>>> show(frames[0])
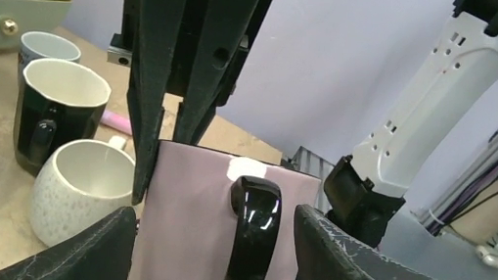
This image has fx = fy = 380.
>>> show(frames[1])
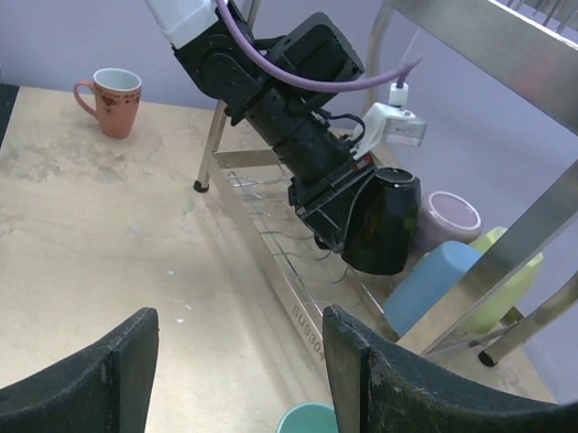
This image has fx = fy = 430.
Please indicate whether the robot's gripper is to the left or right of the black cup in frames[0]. right
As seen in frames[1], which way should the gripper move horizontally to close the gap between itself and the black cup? right
